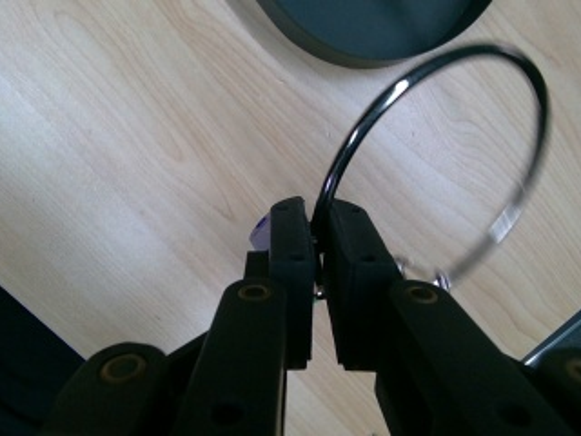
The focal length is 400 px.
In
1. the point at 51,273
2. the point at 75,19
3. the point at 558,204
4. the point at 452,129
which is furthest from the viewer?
the point at 558,204

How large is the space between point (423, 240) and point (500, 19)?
0.151 meters

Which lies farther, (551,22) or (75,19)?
(551,22)

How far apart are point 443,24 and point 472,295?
186 mm

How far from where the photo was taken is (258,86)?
23.9cm

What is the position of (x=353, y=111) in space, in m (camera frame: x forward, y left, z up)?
(0.251, -0.039, 0.067)

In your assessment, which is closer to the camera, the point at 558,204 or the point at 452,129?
the point at 452,129

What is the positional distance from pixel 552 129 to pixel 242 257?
0.755 ft

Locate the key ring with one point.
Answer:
(443, 155)

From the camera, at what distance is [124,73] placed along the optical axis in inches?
8.90

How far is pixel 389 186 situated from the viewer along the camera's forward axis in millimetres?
264

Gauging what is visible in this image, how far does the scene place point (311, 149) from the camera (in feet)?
0.824

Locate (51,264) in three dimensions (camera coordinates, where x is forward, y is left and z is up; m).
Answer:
(0.240, 0.148, -0.029)

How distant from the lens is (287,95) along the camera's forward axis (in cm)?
24.2

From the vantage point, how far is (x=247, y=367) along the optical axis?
55 mm

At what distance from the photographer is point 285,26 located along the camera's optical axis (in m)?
0.222

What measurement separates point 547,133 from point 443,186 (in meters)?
0.082

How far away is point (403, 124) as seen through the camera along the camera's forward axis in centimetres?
25.7
